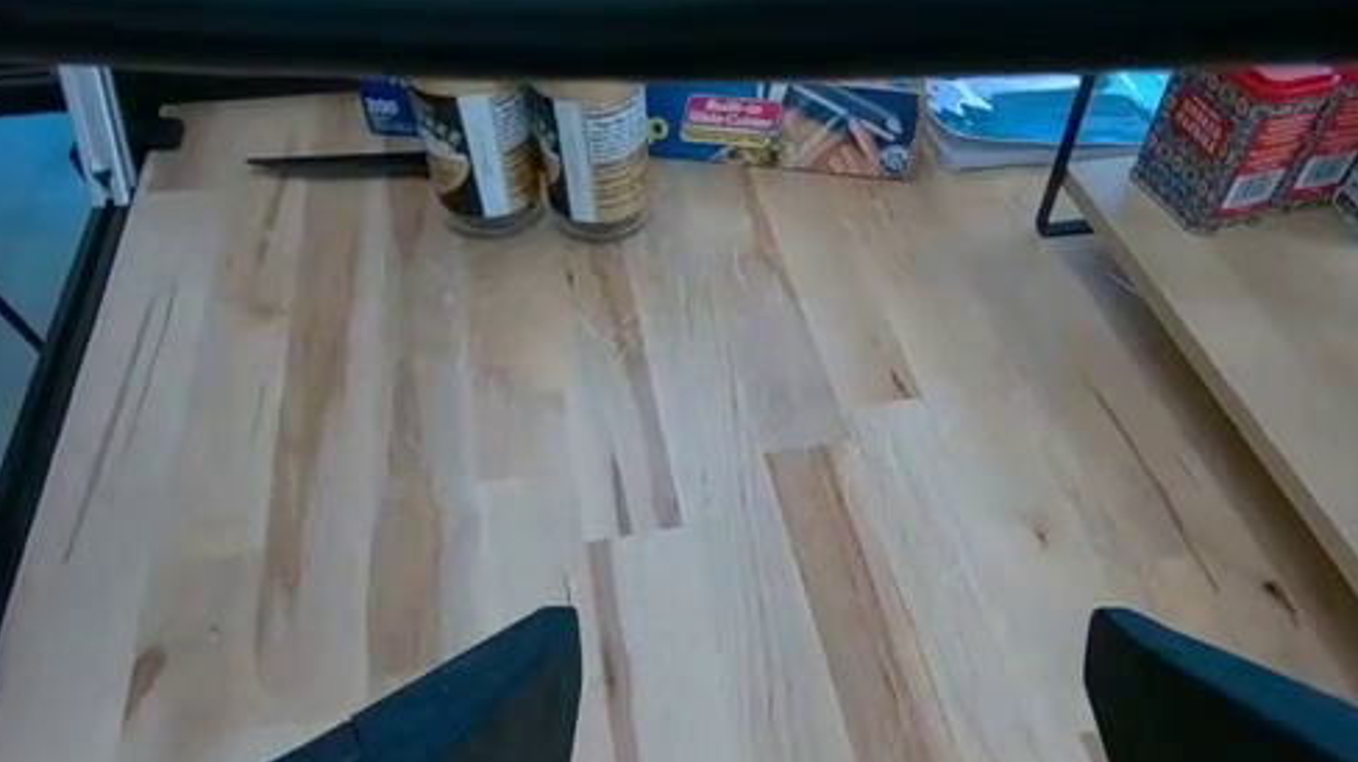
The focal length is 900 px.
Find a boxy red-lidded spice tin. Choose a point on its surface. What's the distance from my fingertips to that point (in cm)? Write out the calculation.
Where the fingertips would meet: pixel (842, 645), depth ≈ 10.9 cm
Boxy red-lidded spice tin: pixel (1234, 120), depth ≈ 42.9 cm
Forward = object depth - fingertip depth = 42.9 - 10.9 = 32.0 cm
Right of the fingertips ≈ 22.0 cm
Down from the fingertips ≈ -19.8 cm
Straight-line distance = sqrt(forward^2 + right^2 + down^2) = sqrt(32.0^2 + 22.0^2 + (-19.8)^2) = 43.6 cm
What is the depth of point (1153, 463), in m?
0.43
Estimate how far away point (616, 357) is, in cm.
46.0
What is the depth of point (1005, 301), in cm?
49.8
